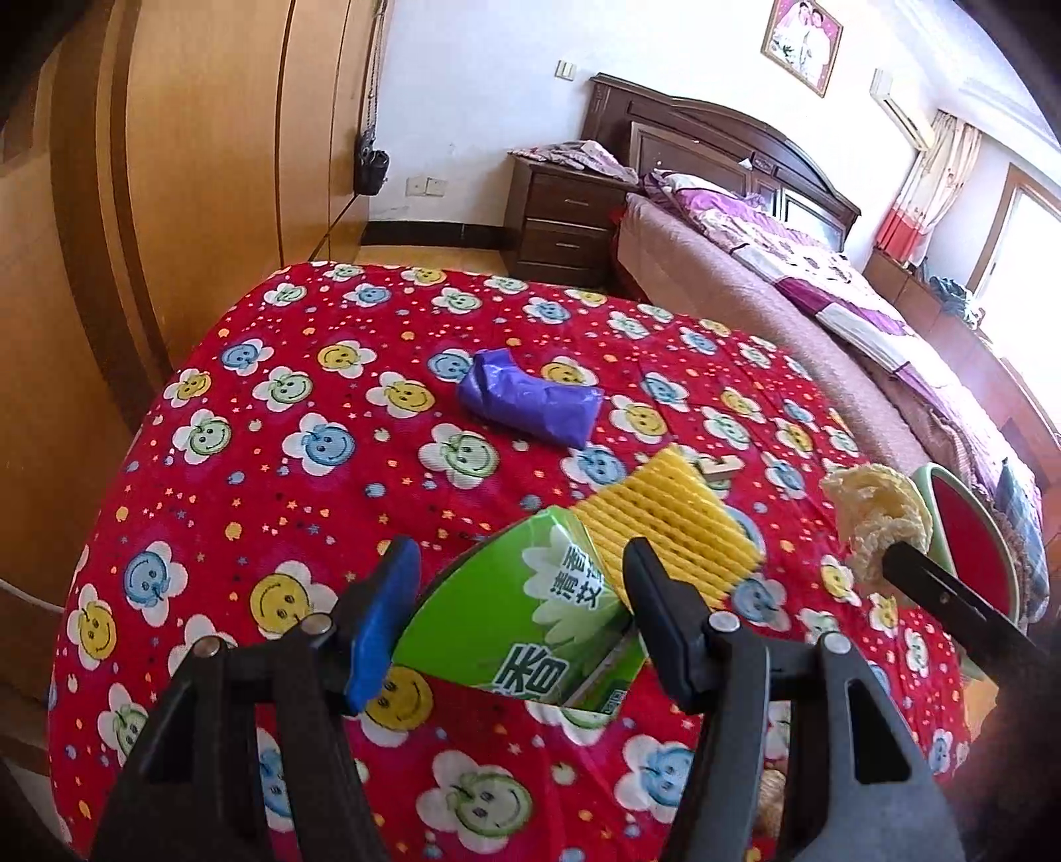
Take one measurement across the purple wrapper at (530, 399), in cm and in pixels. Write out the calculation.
Physical size ~ 7.5 cm
Opposite edges: (465, 371), (594, 427)
Apparent size = sqrt((594 - 465)**2 + (427 - 371)**2) = 141 px
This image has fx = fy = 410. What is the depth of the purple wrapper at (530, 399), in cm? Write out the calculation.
Distance = focal length * physical size / apparent size = 410 * 7.5 / 141 = 21.8 cm
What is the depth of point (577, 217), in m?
1.455
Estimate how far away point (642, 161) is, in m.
1.463
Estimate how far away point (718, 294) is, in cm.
101.2
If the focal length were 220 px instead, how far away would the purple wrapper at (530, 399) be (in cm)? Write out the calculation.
Distance = focal length * physical size / apparent size = 220 * 7.5 / 141 = 11.7 cm
